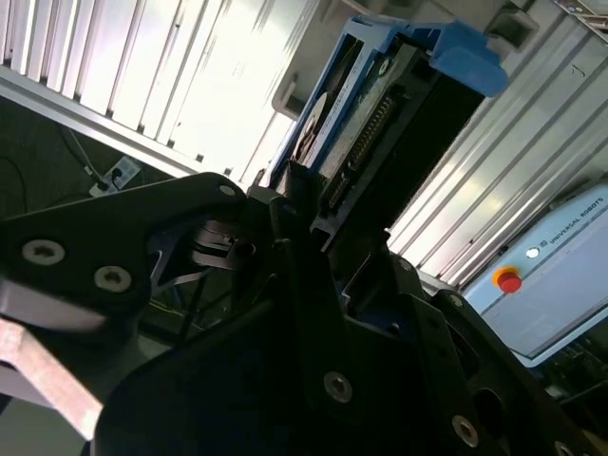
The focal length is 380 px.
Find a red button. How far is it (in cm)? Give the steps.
Location: (509, 282)
Edges: (501, 274), (517, 290)
Size in pixels = √((517 - 501)² + (290 - 274)²) = 23 px
Real size ≈ 3.0 cm
Depth = focal length × real size / size in pixels = 380 × 3.0 / 23 = 49.6 cm
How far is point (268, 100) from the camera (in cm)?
45.4
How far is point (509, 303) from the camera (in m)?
0.569
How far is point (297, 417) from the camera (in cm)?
6.2
